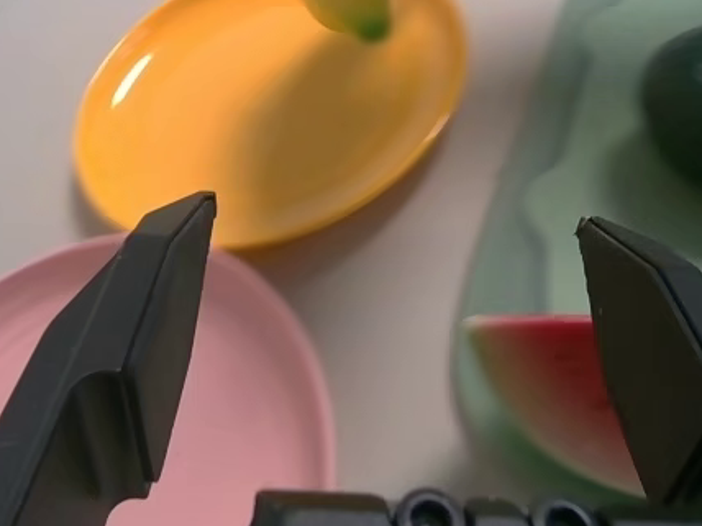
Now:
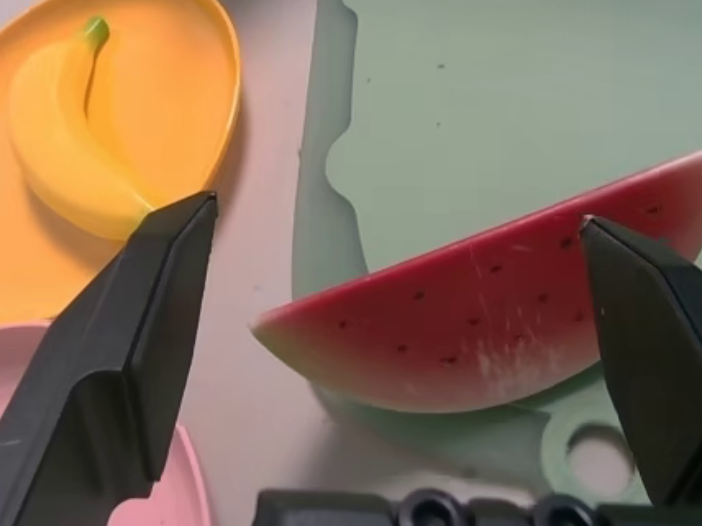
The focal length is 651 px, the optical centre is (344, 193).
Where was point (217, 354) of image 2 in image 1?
[364, 339]
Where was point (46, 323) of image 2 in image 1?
[215, 250]
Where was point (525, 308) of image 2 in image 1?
out of view
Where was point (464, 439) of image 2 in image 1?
hidden
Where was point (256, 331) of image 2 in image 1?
[479, 336]
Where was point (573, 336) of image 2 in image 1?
out of view
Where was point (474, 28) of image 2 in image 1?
out of view
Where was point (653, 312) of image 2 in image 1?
on the gripper
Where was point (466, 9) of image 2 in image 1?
out of view
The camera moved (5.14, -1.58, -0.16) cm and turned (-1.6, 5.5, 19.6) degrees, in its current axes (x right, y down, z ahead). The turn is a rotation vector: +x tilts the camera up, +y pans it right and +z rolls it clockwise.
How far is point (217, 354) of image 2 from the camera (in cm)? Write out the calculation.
Match in image 1: (364, 339)
Lens distortion: small
Without the rotation = (364, 339) rotated by (1.6, -5.5, -19.6) degrees = (347, 316)
Shift in x = 347 − 217 = 130 px
Pixels from centre = 347 − 344 = 3 px
Depth = (focal length × move right − pixels from centre × move ahead) ÷ shift = (651 × 5.14 − 3 × (-0.16)) ÷ 130 = (3346.14 − (-0.48)) ÷ 130 = 3346.62 ÷ 130 = 25.7 cm
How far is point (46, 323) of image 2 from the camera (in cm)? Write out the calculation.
Match in image 1: (215, 250)
Lens distortion: small
Without the rotation = (215, 250) rotated by (1.6, -5.5, -19.6) degrees = (175, 285)
Shift in x = 175 − 46 = 129 px
Pixels from centre = 175 − 344 = -169 px
Depth = (focal length × move right − pixels from centre × move ahead) ÷ shift = (651 × 5.14 − (-169) × (-0.16)) ÷ 129 = (3346.14 − 27.04) ÷ 129 = 3319.1 ÷ 129 = 25.7 cm
